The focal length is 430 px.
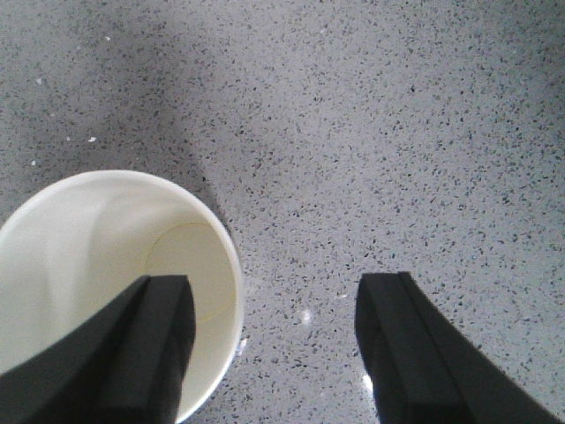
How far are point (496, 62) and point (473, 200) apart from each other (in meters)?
0.089

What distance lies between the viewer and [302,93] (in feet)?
0.929

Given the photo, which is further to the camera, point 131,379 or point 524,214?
point 524,214

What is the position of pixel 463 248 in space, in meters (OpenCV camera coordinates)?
(0.117, 0.033, 0.267)

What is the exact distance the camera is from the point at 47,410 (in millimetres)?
63

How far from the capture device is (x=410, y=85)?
0.279 m

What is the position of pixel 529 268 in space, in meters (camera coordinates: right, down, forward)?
(0.154, 0.044, 0.264)

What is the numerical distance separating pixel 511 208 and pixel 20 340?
0.264 m

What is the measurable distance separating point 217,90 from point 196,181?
6.1cm

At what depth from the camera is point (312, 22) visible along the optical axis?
0.288 metres

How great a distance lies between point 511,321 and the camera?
0.261m

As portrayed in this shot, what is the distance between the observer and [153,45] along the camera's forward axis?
292 millimetres

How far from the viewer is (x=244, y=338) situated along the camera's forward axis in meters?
0.265

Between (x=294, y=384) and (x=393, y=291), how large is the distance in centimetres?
18.5

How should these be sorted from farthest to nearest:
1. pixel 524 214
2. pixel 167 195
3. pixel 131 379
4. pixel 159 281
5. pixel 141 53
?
pixel 141 53 → pixel 524 214 → pixel 167 195 → pixel 159 281 → pixel 131 379

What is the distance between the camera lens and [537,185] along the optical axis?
269 mm

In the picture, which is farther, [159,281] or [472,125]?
[472,125]

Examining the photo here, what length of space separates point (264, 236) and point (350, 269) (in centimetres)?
5.6

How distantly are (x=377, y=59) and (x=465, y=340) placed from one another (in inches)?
9.07

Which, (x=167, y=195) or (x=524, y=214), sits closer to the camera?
(x=167, y=195)

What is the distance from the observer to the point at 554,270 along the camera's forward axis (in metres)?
0.263

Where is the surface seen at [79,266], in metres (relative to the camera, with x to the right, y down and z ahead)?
(-0.083, 0.032, 0.193)

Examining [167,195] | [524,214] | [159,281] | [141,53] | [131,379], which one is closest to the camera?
[131,379]
